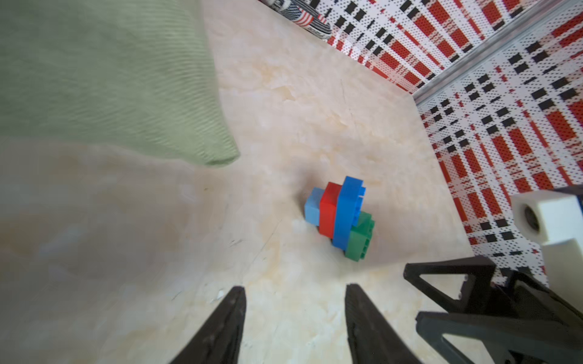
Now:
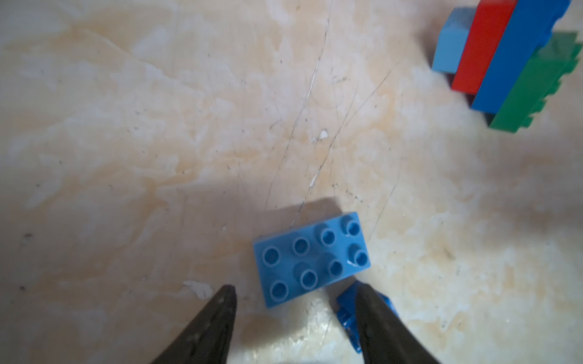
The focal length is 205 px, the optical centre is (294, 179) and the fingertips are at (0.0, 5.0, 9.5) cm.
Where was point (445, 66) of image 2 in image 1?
[312, 221]
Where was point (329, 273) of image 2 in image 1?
out of view
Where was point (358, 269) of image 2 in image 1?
out of view
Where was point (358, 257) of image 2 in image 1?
out of view
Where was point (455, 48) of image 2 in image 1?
[314, 215]
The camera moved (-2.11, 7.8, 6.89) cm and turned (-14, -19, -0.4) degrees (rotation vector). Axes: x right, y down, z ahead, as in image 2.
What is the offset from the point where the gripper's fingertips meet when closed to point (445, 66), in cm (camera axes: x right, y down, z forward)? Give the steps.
Same point in image 1: (312, 221)
Lens distortion: small, but non-square pixels can throw off triangulation
Depth by eye ≈ 17.4 cm
Right of the camera ≈ 12.9 cm
Down from the camera ≈ -9.0 cm
Offset = (right, down, depth) − fingertips = (12.9, -9.0, 17.4) − (0.0, 5.0, 9.5) = (12.9, -14.0, 7.9) cm
Between the fingers? no
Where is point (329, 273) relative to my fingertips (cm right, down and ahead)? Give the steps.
Same point in image 1: out of view, so can't triangulate
Depth by eye ≈ 10.9 cm
Right of the camera ≈ 1.9 cm
Down from the camera ≈ 4.7 cm
Offset = (right, down, depth) − fingertips = (1.9, 4.7, 10.9) − (0.0, 5.0, 9.5) = (1.9, -0.3, 1.4) cm
Between the fingers? maybe
